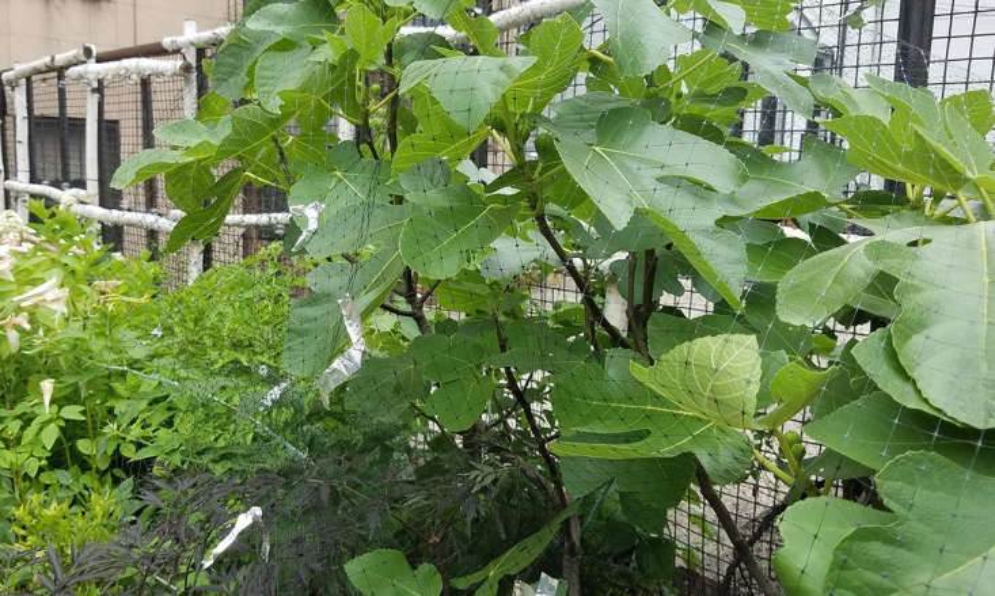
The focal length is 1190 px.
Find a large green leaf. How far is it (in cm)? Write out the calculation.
Pixel: (663, 188)
Endpoints: (572, 113), (745, 259)
Apparent size = √((745 - 572)² + (259 - 113)²) = 226 px
Actual size ≈ 28.6 cm
Distance from the camera = focal length × actual size / apparent size = 1190 × 28.6 / 226 = 150.6 cm
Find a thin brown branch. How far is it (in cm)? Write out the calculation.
Pixel: (580, 281)
Endpoints: (535, 215), (622, 346)
Apparent size = √((622 - 535)² + (346 - 215)²) = 157 px
Actual size ≈ 22.8 cm
Distance from the camera = focal length × actual size / apparent size = 1190 × 22.8 / 157 = 172.8 cm
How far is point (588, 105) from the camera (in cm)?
157.9
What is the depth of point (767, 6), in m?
1.603
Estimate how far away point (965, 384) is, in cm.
134.4
